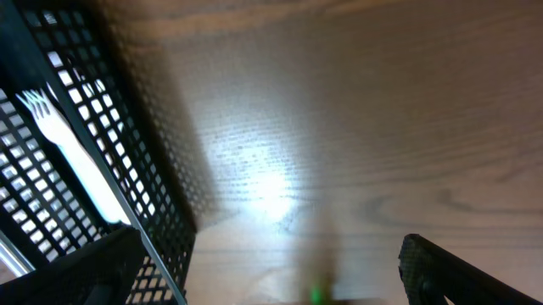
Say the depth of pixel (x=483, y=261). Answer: 31.5 cm
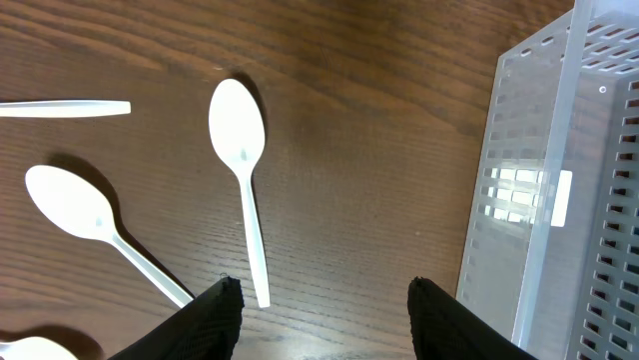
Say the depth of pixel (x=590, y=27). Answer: 19.5 cm
